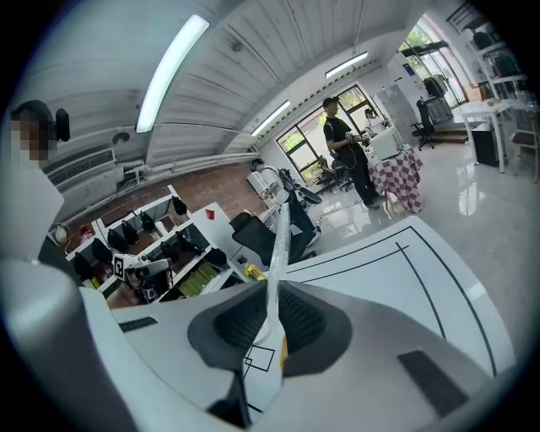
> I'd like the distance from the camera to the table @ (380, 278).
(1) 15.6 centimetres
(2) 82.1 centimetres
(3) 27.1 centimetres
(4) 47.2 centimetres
(3) 27.1 centimetres
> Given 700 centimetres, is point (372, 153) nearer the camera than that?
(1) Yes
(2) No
(1) Yes
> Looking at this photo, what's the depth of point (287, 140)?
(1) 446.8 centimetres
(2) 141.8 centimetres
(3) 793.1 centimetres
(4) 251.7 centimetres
(1) 446.8 centimetres
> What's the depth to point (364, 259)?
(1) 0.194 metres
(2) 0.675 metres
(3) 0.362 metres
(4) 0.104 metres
(3) 0.362 metres
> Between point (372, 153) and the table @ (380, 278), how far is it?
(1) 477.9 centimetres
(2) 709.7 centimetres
(1) 477.9 centimetres
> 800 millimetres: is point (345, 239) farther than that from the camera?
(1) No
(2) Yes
(2) Yes
